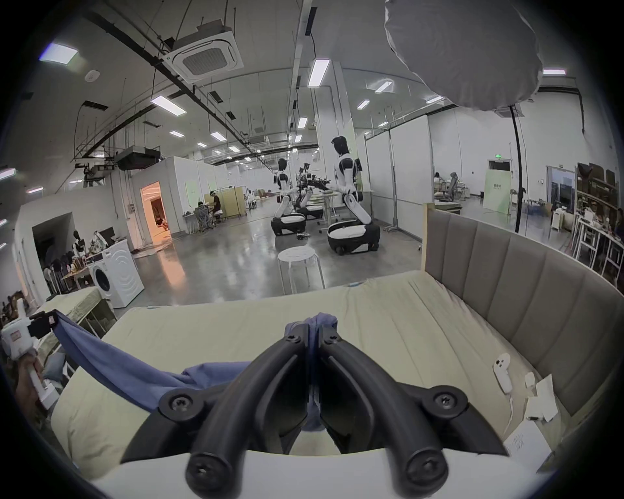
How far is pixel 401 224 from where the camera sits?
9.821ft

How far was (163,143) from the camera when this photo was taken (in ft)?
19.173

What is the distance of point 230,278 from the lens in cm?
232.8

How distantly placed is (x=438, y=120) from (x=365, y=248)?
831.1 centimetres

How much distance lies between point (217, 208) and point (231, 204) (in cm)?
71.1

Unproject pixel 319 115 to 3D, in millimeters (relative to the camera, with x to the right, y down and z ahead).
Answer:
(236, -4254, 4880)

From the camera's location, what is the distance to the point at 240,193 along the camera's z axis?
7.165 metres

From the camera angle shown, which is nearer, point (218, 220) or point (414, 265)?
point (414, 265)

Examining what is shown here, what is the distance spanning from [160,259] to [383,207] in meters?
5.403

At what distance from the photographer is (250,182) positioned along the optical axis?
7325 millimetres

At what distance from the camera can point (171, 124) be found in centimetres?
521.1

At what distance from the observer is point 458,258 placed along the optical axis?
642mm

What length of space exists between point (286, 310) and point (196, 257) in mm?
3522

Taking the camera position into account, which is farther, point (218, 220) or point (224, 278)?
point (218, 220)

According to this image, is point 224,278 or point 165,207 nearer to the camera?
point 224,278

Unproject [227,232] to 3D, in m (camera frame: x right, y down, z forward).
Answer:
(-2.633, -0.551, 5.346)

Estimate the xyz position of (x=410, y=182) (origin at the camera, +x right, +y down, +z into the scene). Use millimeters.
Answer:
(1501, -1020, 2440)

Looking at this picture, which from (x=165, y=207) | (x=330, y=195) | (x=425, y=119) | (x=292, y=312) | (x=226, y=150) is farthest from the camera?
(x=226, y=150)

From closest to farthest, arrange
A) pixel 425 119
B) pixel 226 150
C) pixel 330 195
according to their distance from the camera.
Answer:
1. pixel 425 119
2. pixel 330 195
3. pixel 226 150

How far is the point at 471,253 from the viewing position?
556mm

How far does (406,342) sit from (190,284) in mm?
2704

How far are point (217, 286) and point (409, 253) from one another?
2552 millimetres

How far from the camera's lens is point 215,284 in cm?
219.6
